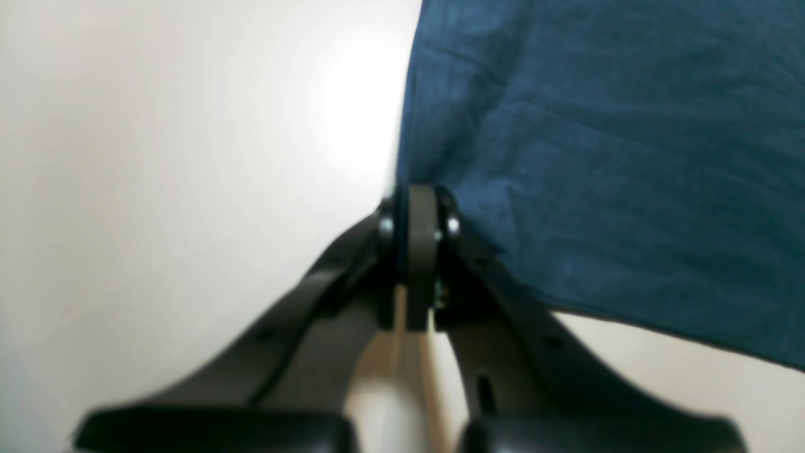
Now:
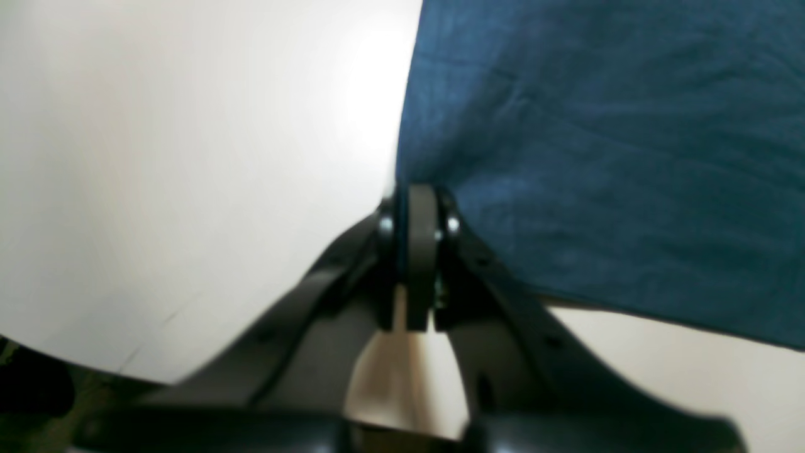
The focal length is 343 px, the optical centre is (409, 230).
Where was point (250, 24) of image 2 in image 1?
[180, 57]
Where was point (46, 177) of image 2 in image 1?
out of view
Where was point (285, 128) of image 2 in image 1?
[216, 190]
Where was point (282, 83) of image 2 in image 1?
[216, 133]
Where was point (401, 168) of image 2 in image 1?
on the gripper
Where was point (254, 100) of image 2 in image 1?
[179, 153]
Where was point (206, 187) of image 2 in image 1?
[111, 264]
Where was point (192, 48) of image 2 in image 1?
[105, 84]
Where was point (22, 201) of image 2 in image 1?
out of view
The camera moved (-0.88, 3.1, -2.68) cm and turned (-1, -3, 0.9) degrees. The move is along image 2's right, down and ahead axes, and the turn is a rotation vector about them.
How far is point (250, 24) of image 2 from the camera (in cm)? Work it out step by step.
Same point in image 1: (180, 57)
Lens distortion: small
Without the rotation = (180, 57) rotated by (1, 3, -0.9) degrees = (201, 59)
Disparity in x = 201 - 250 = -49 px
Pixels from centre = 201 - 409 = -208 px
Depth = (focal length * move right - pixels from centre * move ahead) / disparity = (343 * (-0.88) - (-208) * (-2.68)) / (-49) = (-301.84 - 557.44) / (-49) = -859.28 / (-49) = 17.5 cm
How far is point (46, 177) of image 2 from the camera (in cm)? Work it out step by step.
Same point in image 1: out of view, so can't triangulate
Estimated depth ~ 15.4 cm
